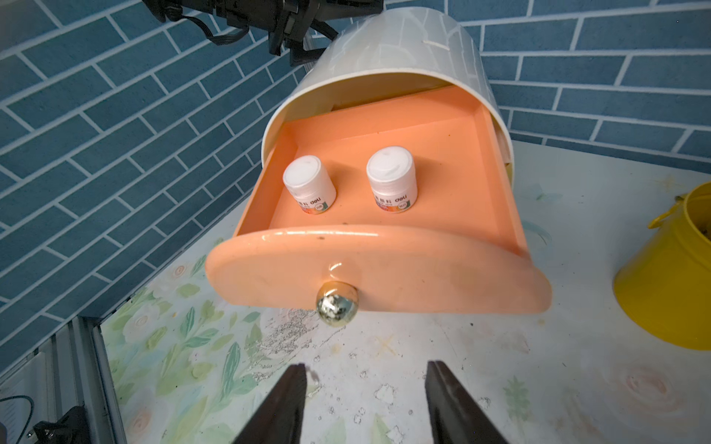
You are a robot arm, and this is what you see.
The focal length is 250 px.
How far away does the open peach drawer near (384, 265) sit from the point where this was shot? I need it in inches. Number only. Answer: 4.4
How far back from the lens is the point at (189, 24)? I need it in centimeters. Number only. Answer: 46.7
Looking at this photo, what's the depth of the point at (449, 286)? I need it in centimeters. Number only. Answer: 11.9
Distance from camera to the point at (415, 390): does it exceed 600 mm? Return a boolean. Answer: False
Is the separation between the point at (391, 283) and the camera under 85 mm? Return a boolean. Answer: False
